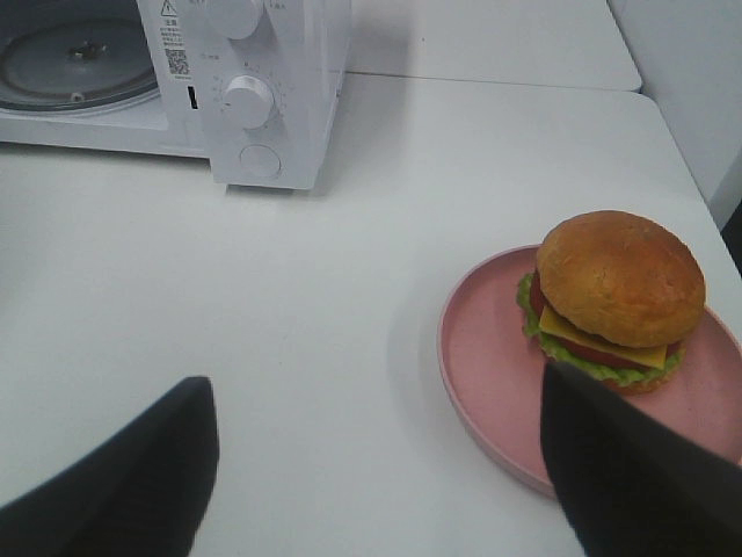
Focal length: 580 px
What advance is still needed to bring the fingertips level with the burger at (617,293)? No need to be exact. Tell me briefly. 0.23 metres ahead.
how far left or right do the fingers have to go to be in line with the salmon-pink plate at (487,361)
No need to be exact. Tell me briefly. For the salmon-pink plate at (487,361): 0.08 metres right.
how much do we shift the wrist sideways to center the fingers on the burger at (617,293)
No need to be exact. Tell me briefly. I'd say 0.15 metres right.
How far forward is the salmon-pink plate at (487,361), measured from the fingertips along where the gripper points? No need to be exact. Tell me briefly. 0.27 metres along the approach axis.
